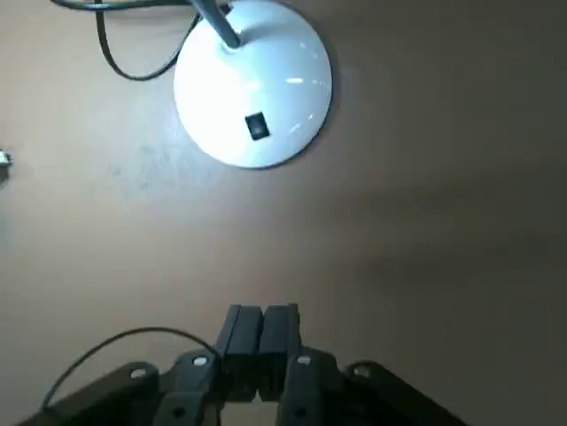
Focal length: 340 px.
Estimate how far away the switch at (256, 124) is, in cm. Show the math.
Real span ≈ 1.9 cm
Endpoints: (253, 115), (261, 137)
Span in the image = √((261 - 253)² + (137 - 115)²) = 23 px
Depth = focal length · real span / span in the image = 340 · 1.9 / 23 = 28.1 cm
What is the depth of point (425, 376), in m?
0.332
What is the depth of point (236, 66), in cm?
29.4
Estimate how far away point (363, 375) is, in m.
0.097
